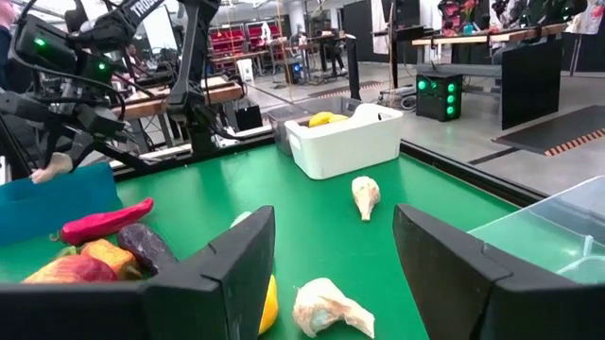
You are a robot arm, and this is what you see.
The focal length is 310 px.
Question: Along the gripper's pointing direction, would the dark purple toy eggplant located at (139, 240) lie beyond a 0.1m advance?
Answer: yes

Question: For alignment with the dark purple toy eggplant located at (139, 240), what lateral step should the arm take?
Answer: 20.5cm to the left

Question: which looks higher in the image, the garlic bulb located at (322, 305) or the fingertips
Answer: the fingertips

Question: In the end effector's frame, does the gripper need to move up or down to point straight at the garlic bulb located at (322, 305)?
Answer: down

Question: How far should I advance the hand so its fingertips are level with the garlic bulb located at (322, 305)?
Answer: 9.9cm

